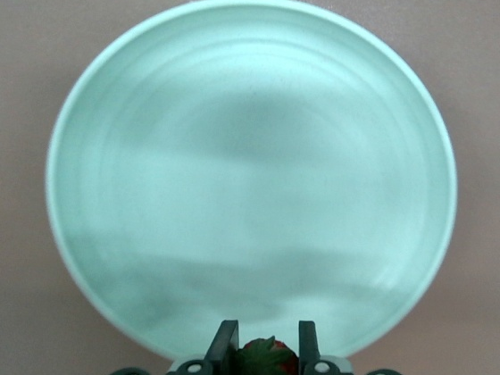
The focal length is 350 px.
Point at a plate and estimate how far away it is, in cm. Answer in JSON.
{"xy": [251, 161], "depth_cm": 18.1}
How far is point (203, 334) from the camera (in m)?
0.21
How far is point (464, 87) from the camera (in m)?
0.18
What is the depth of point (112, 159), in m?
0.17
